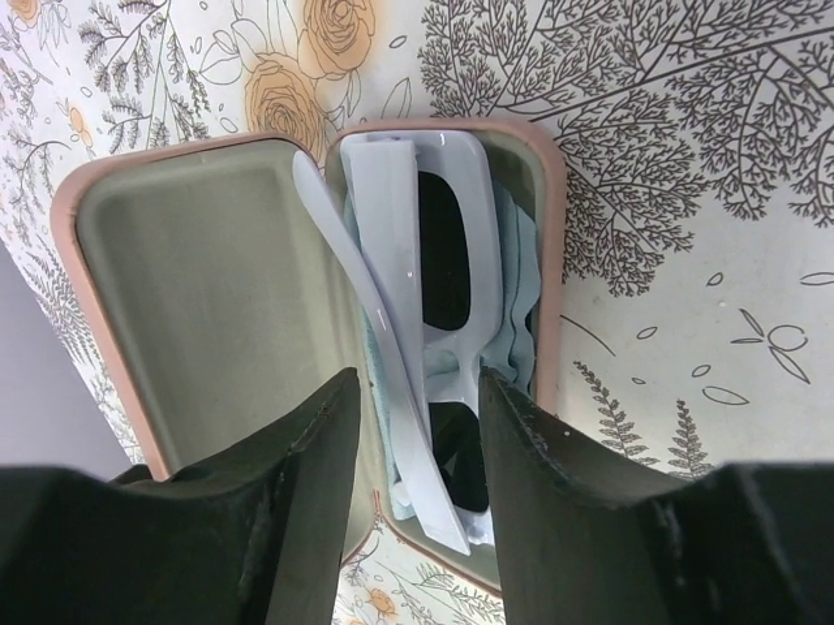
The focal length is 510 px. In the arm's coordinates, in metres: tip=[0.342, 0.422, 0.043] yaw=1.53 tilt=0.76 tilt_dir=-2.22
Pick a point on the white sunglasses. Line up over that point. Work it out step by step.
White sunglasses: pixel (437, 332)
Spot straight below the gripper: (416, 384)
Offset right in the image: about -0.002 m
Offset up in the image: about 0.011 m
Image right, in the arm's axes = (cos(yaw), sin(yaw)) = (cos(1.53), sin(1.53)) = (0.041, 0.999)
Image up, in the arm's axes = (-sin(yaw), cos(yaw)) = (-0.999, 0.041)
Move = offset right * image right + offset up * image up = -0.002 * (0.041, 0.999) + 0.011 * (-0.999, 0.041) = (-0.011, -0.002) m
New position = tip + move = (0.342, 0.422) + (-0.011, -0.002) = (0.331, 0.420) m
Distance to move = sqrt((-0.011)^2 + (-0.002)^2) = 0.011 m
Lined up before moving (within 0.02 m)? 0.011 < 0.02, so yes
